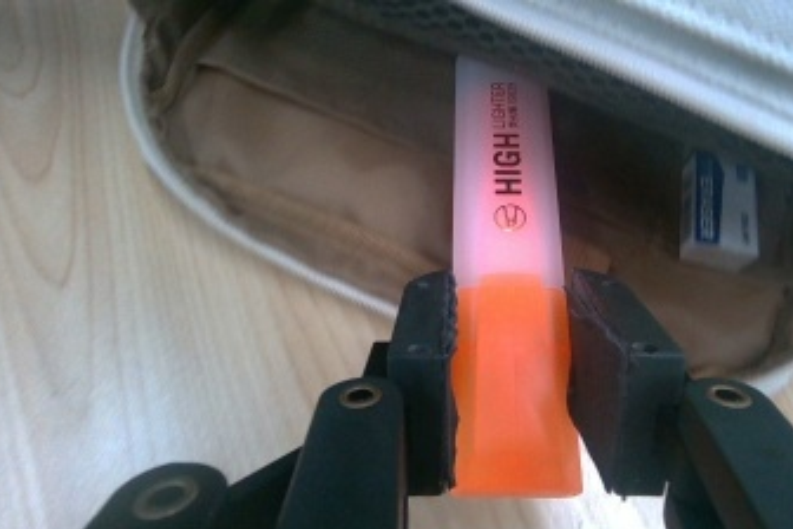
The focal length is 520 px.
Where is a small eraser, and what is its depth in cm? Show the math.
Location: (721, 211)
Opposite edges: (683, 209), (756, 209)
Size in pixels = 756 - 683 = 73 px
Actual size ≈ 2.0 cm
Depth = focal length × actual size / size in pixels = 520 × 2.0 / 73 = 14.2 cm
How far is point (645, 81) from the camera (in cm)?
9.4
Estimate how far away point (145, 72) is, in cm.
16.7
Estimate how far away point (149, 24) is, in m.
0.170
